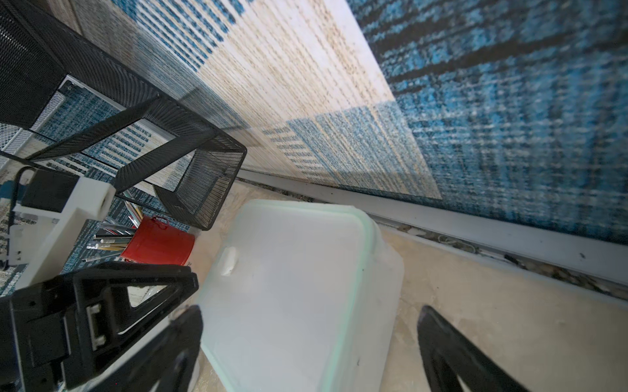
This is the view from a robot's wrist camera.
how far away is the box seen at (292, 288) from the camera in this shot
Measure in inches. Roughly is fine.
~6 in
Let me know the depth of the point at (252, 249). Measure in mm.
~213 mm
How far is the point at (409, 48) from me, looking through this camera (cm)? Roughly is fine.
~11 cm
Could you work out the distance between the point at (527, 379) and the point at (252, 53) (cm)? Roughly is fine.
~26 cm
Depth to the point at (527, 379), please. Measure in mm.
~118 mm
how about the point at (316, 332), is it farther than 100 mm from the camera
yes
